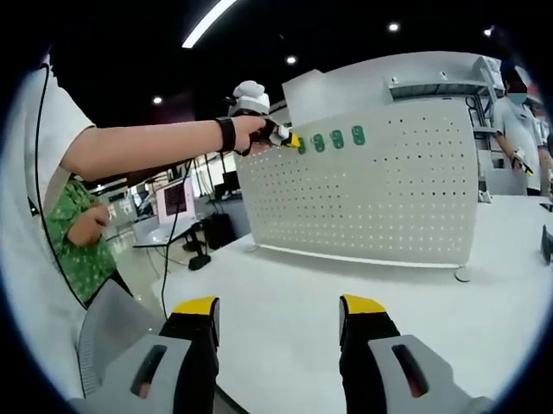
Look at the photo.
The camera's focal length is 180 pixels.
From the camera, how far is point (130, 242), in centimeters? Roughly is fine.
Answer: Its depth is about 376 cm.
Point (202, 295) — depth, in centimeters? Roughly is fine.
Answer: Approximately 43 cm.
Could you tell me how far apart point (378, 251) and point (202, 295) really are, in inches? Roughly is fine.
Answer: approx 19 in
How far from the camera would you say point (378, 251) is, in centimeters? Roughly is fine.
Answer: The camera is 40 cm from point (378, 251).
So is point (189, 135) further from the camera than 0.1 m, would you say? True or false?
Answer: true
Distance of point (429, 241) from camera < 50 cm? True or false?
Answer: true
